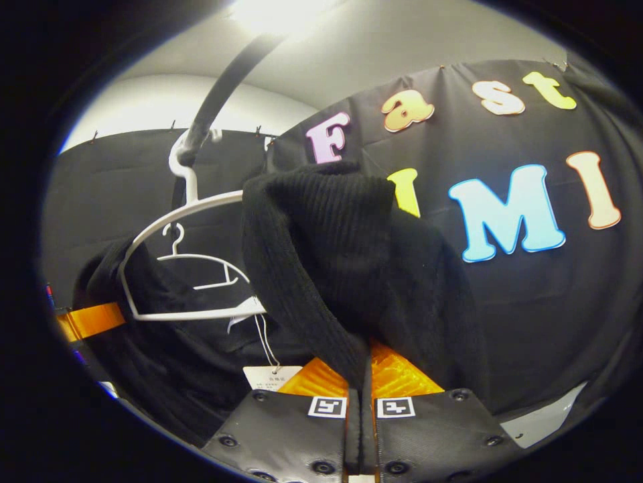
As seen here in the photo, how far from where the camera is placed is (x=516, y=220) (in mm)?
416

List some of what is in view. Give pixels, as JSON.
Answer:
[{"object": "hanger", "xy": [183, 210]}, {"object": "paper tag", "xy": [272, 377]}]

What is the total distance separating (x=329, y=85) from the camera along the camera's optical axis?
1793 millimetres

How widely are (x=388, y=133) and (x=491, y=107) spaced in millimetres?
458

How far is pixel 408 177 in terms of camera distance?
0.686 metres

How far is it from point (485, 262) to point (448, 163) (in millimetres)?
392

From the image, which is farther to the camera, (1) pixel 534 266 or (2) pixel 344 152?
(2) pixel 344 152

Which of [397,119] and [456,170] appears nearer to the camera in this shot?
[456,170]

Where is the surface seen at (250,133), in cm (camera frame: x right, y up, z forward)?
(-50.3, 79.5, 118.9)

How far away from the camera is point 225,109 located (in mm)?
1832

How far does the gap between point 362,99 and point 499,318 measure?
4.016ft

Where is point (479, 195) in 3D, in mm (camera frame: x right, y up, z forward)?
(471, 165, 503)

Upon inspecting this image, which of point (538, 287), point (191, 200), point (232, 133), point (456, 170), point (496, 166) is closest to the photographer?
point (191, 200)

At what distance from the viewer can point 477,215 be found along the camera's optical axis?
0.509m

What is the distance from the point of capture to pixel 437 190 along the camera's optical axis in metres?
0.609

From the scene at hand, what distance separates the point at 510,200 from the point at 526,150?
0.223m

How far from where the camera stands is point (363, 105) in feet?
2.794

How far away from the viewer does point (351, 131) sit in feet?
2.894
